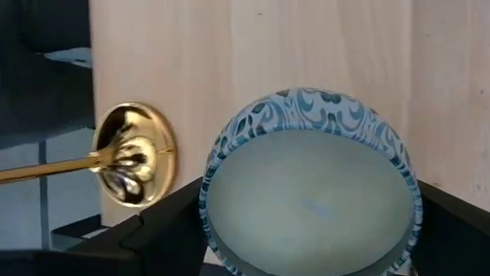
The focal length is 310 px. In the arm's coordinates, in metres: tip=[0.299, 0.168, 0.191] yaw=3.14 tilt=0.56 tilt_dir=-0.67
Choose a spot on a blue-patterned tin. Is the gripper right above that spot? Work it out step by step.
Blue-patterned tin: pixel (310, 195)
Where the gripper would land: (301, 186)
Error right in the image ≈ 0.011 m
Error up in the image ≈ 0.003 m
Image right, in the arm's axes = (cos(yaw), sin(yaw)) = (cos(3.14), sin(3.14)) = (-1.000, 0.002)
Image up, in the arm's axes = (-sin(yaw), cos(yaw)) = (-0.002, -1.000)
Move = error right × image right + error up × image up = 0.011 × (-1.000, 0.002) + 0.003 × (-0.002, -1.000) = (-0.011, -0.003) m
New position = tip + move = (0.299, 0.168) + (-0.011, -0.003) = (0.288, 0.165) m
Length of the move = √((-0.011)² + (-0.003)²) = 0.011 m
Lined up (within 0.02 m)? 0.011 < 0.02, so yes
